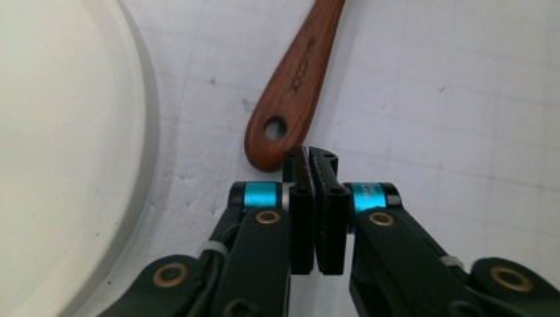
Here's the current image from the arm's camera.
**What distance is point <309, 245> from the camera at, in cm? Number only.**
7.5

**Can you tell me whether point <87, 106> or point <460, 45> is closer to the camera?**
point <87, 106>

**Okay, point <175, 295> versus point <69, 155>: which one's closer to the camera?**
point <175, 295>

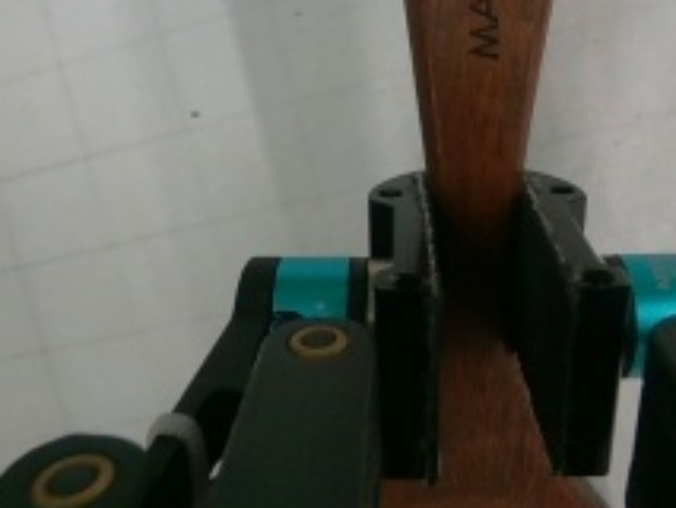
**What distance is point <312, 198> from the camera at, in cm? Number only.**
14.0

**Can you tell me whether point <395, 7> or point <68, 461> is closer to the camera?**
point <68, 461>

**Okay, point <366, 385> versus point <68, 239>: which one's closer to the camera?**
point <366, 385>

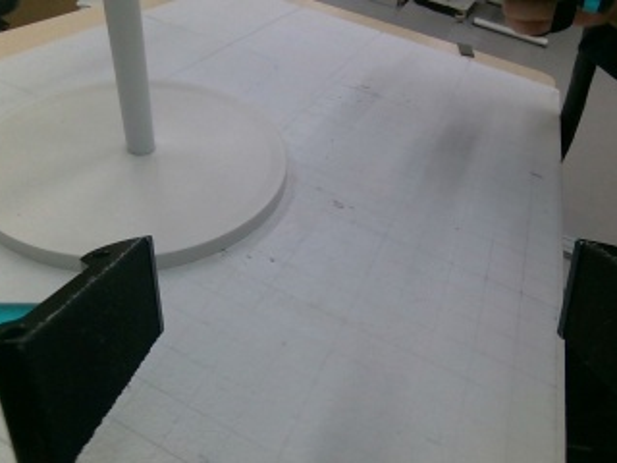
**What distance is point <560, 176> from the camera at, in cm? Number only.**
38.0

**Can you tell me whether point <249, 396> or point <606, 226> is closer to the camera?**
point <249, 396>

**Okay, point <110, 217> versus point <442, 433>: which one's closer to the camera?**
point <442, 433>

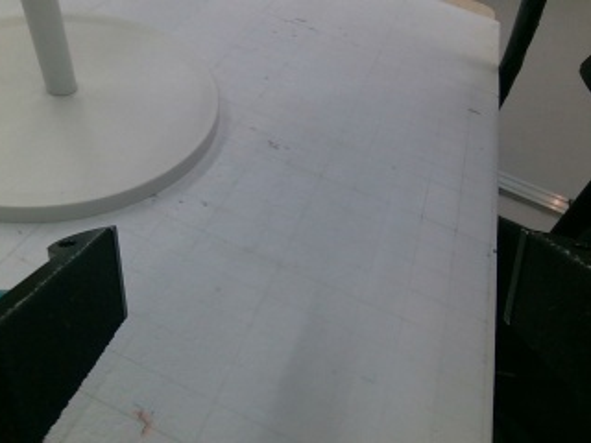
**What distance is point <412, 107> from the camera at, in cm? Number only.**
35.2

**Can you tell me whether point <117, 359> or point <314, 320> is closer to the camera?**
point <117, 359>

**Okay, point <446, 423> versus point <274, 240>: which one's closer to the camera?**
point <446, 423>

